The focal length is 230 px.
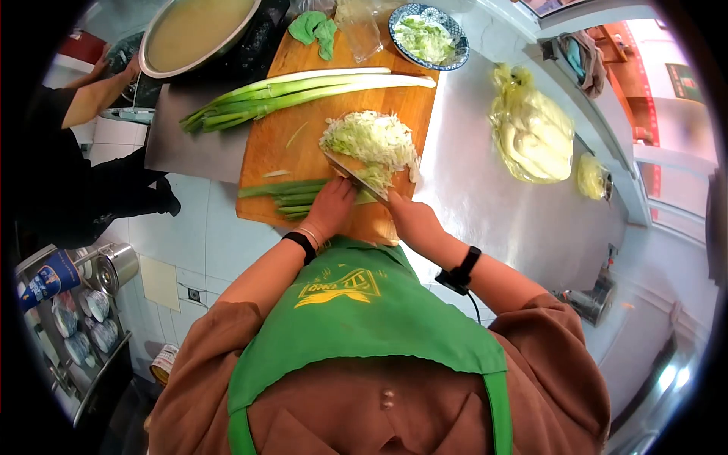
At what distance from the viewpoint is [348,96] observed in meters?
0.497

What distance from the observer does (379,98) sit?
0.514m

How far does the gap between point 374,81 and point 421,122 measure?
161mm

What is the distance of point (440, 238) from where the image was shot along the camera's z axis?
382 mm

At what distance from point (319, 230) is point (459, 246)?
26.5cm

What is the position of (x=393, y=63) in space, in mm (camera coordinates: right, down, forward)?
(64, -427, 496)

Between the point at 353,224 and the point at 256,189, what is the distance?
9.90 inches

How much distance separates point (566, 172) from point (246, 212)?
1068mm

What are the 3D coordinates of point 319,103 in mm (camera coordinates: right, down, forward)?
(-117, -296, 488)

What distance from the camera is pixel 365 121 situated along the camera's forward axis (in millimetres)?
508

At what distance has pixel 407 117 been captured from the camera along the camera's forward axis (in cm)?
53.9

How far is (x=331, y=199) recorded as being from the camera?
47.5cm

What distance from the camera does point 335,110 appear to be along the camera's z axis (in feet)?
1.641

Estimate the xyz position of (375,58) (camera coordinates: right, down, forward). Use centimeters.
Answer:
(1.5, -42.8, 47.3)

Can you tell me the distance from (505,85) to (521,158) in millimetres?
257

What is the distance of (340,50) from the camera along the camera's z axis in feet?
1.508

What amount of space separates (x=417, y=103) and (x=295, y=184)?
1.215 ft

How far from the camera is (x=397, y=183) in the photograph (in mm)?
579
